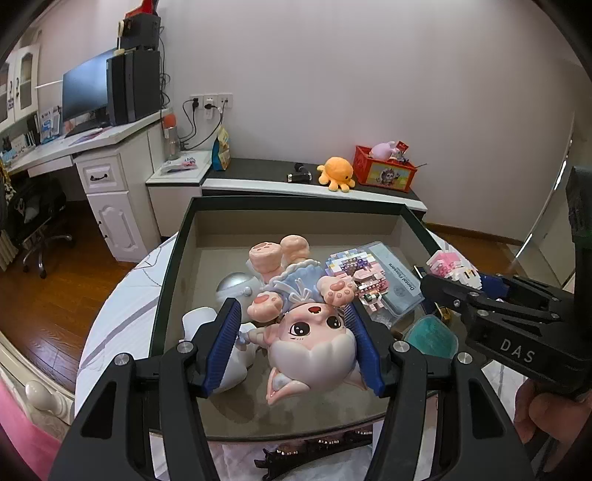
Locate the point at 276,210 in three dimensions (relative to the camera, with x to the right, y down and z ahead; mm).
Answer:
(-16, -39, 268)

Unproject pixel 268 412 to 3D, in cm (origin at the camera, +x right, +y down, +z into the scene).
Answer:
(-1.7, 12.8, 13.8)

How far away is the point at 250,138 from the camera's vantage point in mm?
1189

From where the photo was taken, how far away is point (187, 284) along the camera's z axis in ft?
0.674

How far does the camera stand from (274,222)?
277 mm

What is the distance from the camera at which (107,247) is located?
111.9 centimetres

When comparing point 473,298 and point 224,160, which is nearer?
point 473,298

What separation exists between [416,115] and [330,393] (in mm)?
1501

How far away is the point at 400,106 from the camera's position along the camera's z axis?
1.057 meters

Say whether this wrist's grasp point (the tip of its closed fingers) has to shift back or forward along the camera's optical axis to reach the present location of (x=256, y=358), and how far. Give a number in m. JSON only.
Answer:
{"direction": "forward", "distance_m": 0.040}

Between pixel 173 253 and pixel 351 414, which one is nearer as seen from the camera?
pixel 351 414

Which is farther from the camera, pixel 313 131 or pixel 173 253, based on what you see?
pixel 313 131

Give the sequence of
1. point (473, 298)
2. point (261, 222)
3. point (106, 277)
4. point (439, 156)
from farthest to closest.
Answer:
1. point (439, 156)
2. point (106, 277)
3. point (261, 222)
4. point (473, 298)

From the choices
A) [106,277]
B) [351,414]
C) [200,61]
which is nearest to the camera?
[351,414]

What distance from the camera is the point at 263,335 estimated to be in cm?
10.2

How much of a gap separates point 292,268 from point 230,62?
1280 mm

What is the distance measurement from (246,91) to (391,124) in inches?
33.79

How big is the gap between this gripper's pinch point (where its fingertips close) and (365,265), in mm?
90

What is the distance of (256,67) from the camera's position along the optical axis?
922 mm

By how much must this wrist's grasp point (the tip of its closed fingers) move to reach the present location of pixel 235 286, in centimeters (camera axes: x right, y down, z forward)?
(-4.2, -0.1, 4.0)

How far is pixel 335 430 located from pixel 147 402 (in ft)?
0.330

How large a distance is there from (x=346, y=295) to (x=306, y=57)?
1273mm

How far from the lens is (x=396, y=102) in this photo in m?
1.044

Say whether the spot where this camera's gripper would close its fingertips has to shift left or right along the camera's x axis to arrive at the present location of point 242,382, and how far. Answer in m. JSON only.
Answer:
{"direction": "left", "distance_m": 0.037}

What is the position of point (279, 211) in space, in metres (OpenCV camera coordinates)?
(-0.013, -0.039, 0.269)

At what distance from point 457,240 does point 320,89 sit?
1669 mm

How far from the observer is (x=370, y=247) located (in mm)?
243
